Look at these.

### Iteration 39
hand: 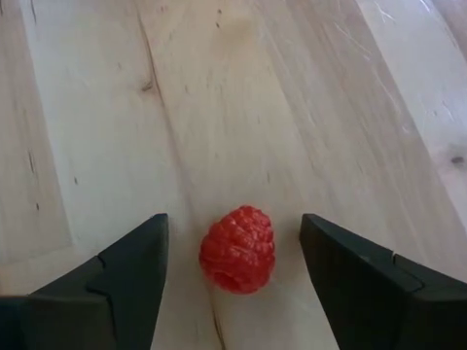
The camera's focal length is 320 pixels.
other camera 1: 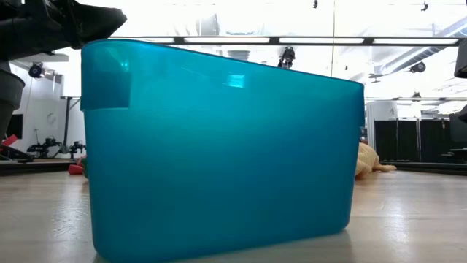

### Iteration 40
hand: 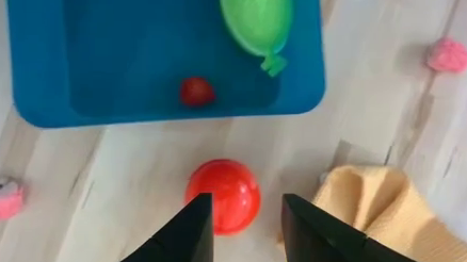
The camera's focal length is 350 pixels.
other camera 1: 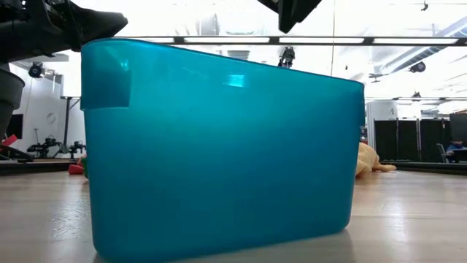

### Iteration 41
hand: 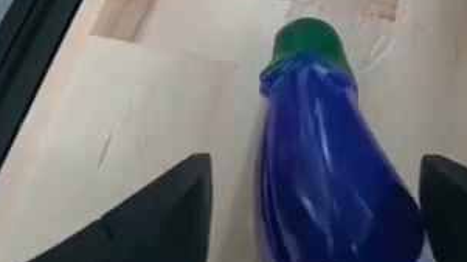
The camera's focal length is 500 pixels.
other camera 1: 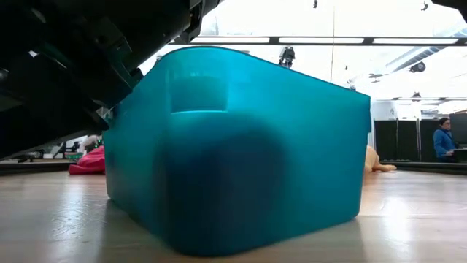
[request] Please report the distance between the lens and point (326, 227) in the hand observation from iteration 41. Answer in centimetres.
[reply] 9.7 centimetres
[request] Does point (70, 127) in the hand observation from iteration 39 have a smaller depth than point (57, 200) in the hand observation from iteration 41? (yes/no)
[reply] yes
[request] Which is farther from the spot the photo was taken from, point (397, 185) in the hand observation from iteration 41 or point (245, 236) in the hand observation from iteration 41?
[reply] point (245, 236) in the hand observation from iteration 41
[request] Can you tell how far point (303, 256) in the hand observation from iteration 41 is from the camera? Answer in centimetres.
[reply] 9.8 centimetres
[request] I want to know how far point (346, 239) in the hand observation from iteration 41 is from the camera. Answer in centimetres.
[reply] 9.6 centimetres
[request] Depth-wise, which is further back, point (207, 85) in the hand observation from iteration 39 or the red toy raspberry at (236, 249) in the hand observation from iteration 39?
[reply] point (207, 85) in the hand observation from iteration 39
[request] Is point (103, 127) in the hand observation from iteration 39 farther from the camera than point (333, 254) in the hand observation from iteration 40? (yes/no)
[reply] yes
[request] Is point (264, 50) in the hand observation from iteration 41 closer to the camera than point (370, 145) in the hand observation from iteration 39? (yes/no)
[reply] no
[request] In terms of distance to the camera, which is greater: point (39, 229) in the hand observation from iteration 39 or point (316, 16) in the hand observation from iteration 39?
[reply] point (316, 16) in the hand observation from iteration 39
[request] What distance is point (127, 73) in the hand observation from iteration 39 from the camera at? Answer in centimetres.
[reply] 12.1 centimetres
